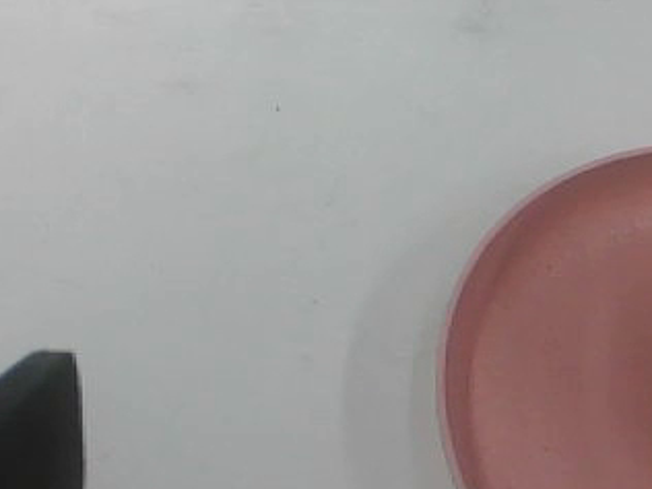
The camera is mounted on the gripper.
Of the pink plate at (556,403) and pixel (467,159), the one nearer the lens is the pink plate at (556,403).
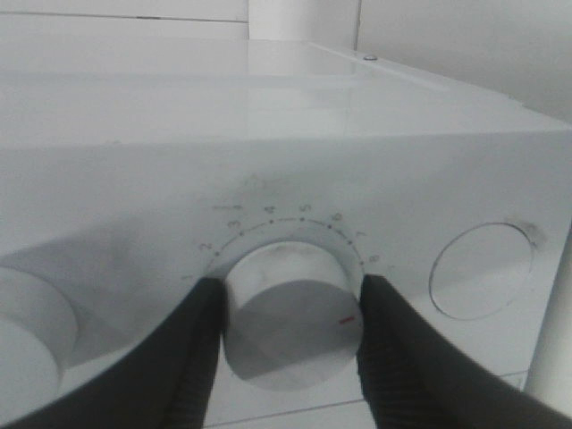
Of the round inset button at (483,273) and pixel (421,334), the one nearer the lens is pixel (421,334).
